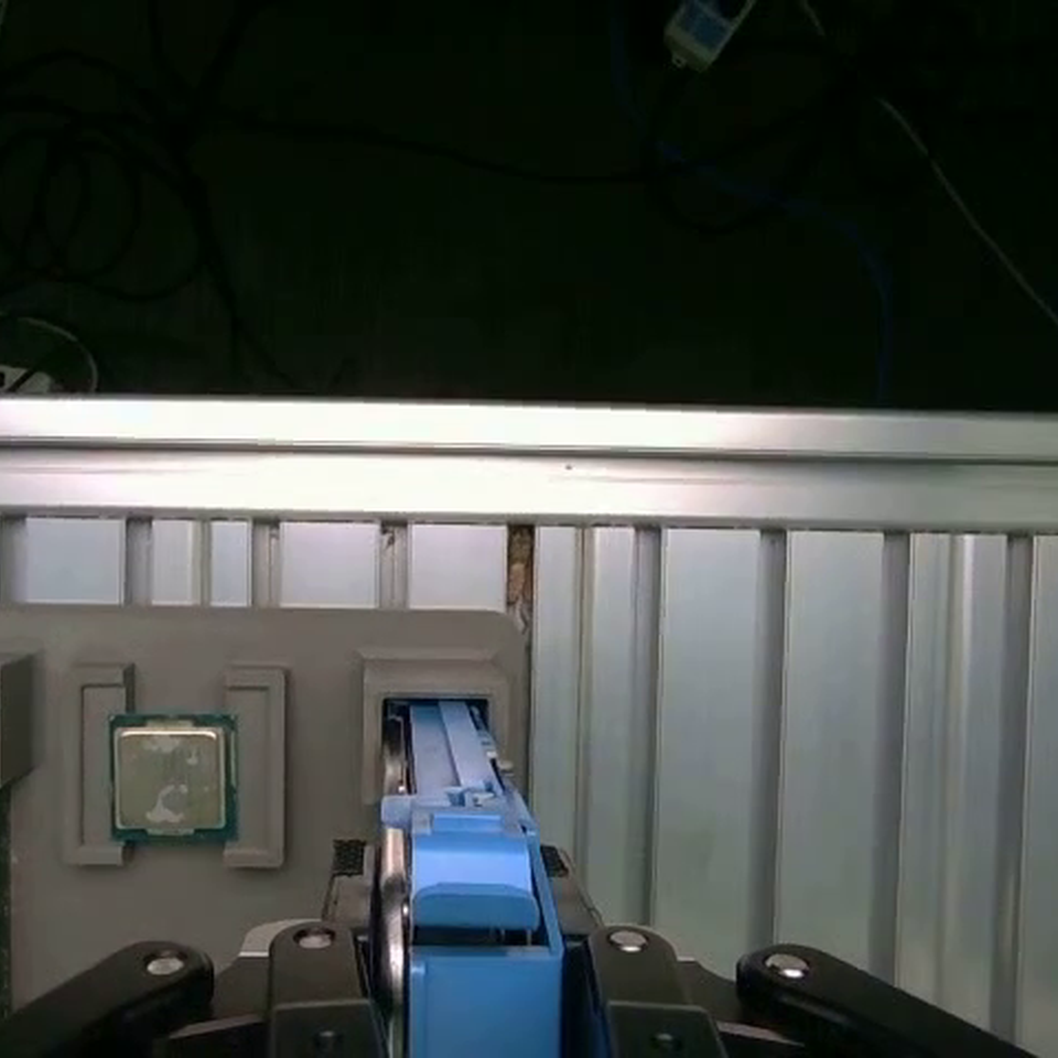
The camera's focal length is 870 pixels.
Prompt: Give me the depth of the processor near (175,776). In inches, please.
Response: ~9.9 in.

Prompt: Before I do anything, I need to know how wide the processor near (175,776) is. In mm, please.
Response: ~37 mm.

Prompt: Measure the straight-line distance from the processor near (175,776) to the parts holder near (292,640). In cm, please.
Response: ~5.2 cm.

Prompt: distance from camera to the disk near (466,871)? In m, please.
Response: ~0.125 m.

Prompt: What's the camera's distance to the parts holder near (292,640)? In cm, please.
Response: ~26.4 cm.

